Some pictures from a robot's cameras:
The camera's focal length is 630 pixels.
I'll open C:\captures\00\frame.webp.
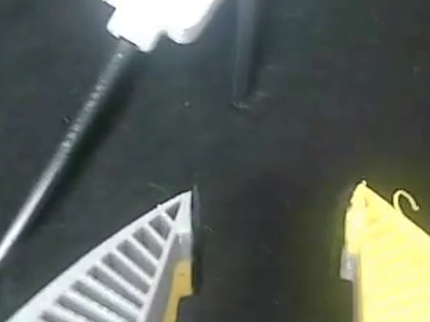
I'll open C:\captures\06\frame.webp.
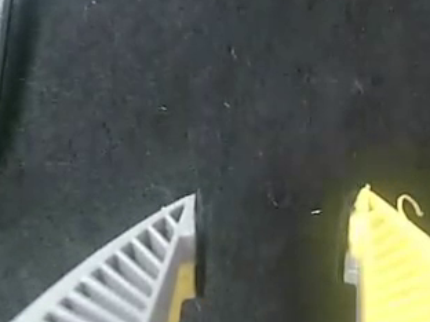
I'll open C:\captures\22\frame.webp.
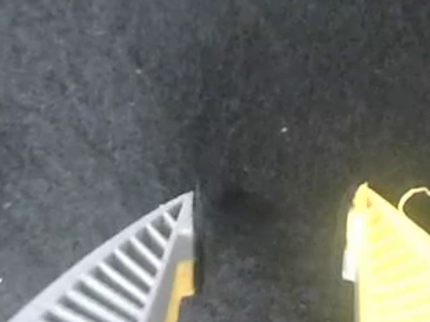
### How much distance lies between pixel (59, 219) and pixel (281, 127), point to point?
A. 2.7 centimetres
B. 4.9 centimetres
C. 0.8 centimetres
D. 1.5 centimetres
B.

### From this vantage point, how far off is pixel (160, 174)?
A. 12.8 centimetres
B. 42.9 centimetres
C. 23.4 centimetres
A.

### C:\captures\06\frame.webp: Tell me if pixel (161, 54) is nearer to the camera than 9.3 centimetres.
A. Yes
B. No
B.

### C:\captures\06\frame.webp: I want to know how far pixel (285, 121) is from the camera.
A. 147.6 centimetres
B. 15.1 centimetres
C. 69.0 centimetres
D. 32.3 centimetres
B.

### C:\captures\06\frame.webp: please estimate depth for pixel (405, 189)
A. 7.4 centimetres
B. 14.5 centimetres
B.

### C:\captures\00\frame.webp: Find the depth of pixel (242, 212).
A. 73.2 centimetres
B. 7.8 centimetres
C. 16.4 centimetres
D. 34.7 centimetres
C.

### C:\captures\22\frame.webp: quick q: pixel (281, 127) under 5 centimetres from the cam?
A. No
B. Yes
A.

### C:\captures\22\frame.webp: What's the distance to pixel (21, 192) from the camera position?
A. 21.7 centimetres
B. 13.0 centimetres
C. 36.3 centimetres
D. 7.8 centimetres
B.

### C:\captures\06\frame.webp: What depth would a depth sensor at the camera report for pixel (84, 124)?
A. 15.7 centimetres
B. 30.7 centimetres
A.

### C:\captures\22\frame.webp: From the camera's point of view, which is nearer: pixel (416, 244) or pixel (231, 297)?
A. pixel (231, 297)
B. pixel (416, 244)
B.

